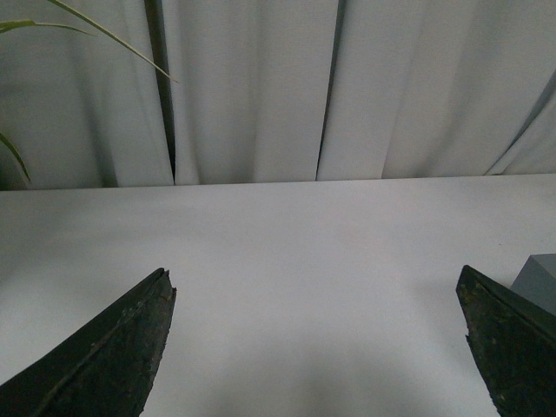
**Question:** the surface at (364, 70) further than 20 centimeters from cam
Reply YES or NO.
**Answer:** YES.

